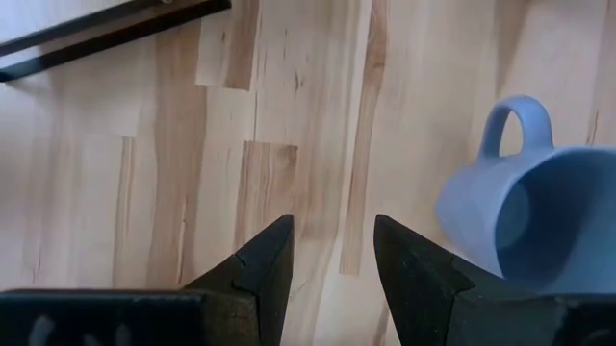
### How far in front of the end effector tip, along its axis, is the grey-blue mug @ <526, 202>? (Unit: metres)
~0.116 m

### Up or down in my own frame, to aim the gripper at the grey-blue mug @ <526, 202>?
down

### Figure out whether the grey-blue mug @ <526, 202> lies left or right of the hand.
right

